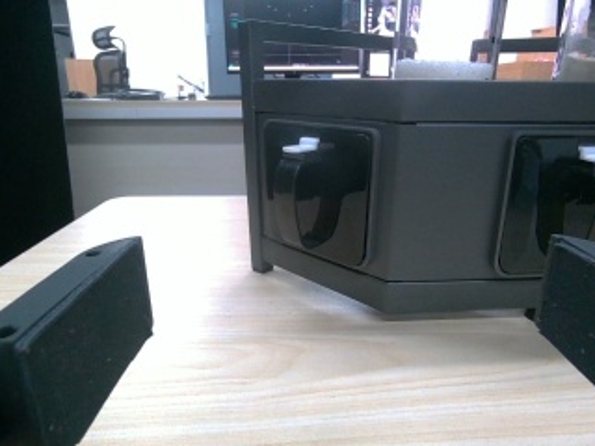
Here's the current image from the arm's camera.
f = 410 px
Quick one: depth of the spot at pixel (352, 300)? Round it.
=> 33 cm
Which one is deeper in the image, the spot at pixel (460, 236) or the spot at pixel (365, 409)?
=> the spot at pixel (460, 236)
does the spot at pixel (590, 136) exceed 13 cm in distance from the camera
=> yep
whether the spot at pixel (82, 86) is farther from the viewer than the spot at pixel (367, 331)
=> yep
Are the camera and the spot at pixel (493, 97) separated by more than 60 cm?
=> nope
